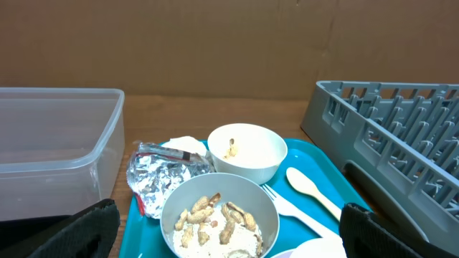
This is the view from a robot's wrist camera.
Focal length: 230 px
**To get rid of the part of the teal tray located at (x=144, y=243) with a single half-width crop, which side should I cut away, right or left?**
Left.

**With x growing to the right, is centre_x minus the teal tray located at (x=144, y=243)'s x less than zero?**
No.

**Camera's-eye view: which sideways move, right or left, would carry the gripper clear of the foil wrapper?**
Right.

